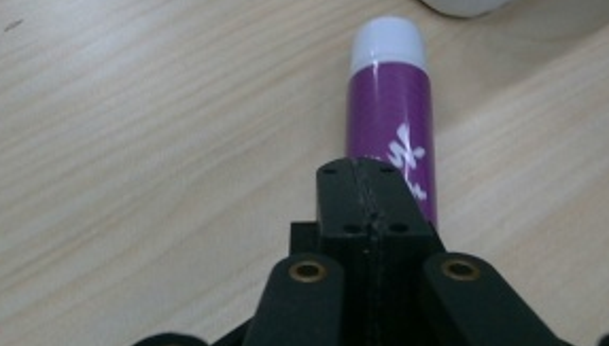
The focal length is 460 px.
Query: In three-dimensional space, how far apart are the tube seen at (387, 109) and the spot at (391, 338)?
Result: 0.084 m
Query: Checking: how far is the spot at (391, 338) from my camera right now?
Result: 0.081 m
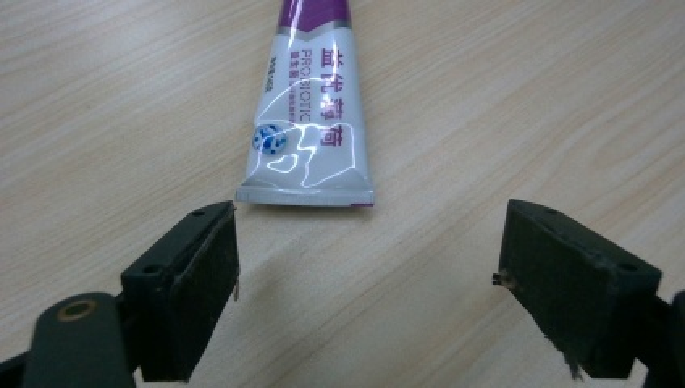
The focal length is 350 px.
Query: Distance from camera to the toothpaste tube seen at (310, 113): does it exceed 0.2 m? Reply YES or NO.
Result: NO
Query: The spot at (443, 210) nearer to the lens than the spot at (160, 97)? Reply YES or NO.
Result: YES
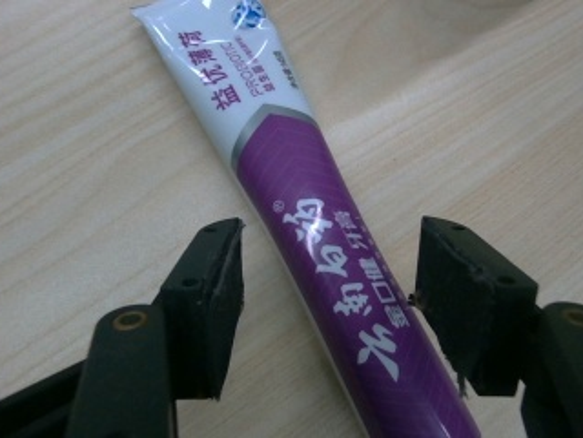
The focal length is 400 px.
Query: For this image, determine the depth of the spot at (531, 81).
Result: 0.160 m
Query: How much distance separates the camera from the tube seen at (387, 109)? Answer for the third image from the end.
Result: 0.147 m
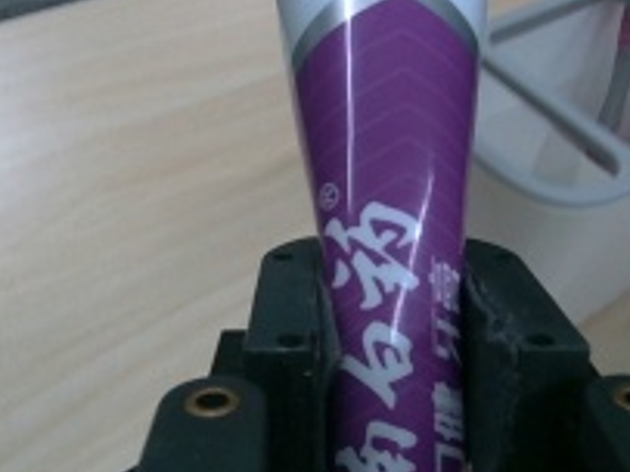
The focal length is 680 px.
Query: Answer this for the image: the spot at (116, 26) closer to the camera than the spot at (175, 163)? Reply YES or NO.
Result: NO
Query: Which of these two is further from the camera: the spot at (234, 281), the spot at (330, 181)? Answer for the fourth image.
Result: the spot at (234, 281)
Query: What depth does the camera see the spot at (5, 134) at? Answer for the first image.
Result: 0.184 m
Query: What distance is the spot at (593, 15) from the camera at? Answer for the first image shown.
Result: 0.201 m
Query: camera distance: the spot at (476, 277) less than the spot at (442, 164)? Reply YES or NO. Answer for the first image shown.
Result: YES
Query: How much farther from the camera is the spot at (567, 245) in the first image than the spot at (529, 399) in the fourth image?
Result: 0.080 m
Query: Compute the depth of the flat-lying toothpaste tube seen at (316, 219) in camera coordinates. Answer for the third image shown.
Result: 0.115 m
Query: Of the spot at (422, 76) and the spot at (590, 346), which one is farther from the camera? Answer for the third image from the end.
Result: the spot at (422, 76)
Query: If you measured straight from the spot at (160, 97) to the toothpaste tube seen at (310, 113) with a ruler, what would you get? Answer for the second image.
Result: 0.070 m
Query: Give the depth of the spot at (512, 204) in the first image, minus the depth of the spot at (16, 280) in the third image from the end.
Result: 0.042 m
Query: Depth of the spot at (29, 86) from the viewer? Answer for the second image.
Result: 0.152 m
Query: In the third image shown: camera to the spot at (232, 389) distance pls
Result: 0.127 m
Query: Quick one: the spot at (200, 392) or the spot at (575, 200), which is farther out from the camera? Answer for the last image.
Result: the spot at (575, 200)
